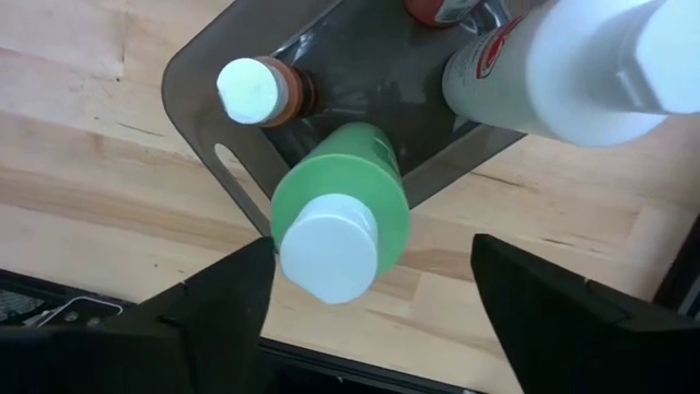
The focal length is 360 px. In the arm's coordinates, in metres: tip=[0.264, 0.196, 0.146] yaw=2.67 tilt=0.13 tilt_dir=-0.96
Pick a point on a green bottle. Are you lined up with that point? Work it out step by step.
Green bottle: pixel (341, 218)
Spot straight below the gripper: (383, 257)
Gap right in the image ≈ -0.013 m
Gap up in the image ≈ 0.014 m
Image right, in the arm's axes = (cos(yaw), sin(yaw)) = (cos(2.67), sin(2.67)) = (-0.891, 0.454)
Image up, in the arm's axes = (-sin(yaw), cos(yaw)) = (-0.454, -0.891)
Move = gap right * image right + gap up * image up = -0.013 * (-0.891, 0.454) + 0.014 * (-0.454, -0.891) = (0.005, -0.018) m
Goal = tip + move = (0.264, 0.196) + (0.005, -0.018) = (0.269, 0.178) m
Length of the move = sqrt(0.005^2 + (-0.018)^2) = 0.019 m
Lined up (within 0.02 m)? 0.019 < 0.02, so yes
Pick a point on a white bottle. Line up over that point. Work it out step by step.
White bottle: pixel (580, 76)
Spot straight below the gripper: (383, 257)
Gap right in the image ≈ 0.053 m
Gap up in the image ≈ 0.054 m
Image right, in the arm's axes = (cos(yaw), sin(yaw)) = (cos(2.67), sin(2.67)) = (-0.891, 0.454)
Image up, in the arm's axes = (-sin(yaw), cos(yaw)) = (-0.454, -0.891)
Move = gap right * image right + gap up * image up = 0.053 * (-0.891, 0.454) + 0.054 * (-0.454, -0.891) = (-0.072, -0.024) m
Goal = tip + move = (0.264, 0.196) + (-0.072, -0.024) = (0.192, 0.172) m
Length of the move = sqrt((-0.072)^2 + (-0.024)^2) = 0.076 m
Already lined up (within 0.02 m)? 0.076 >= 0.02, so no
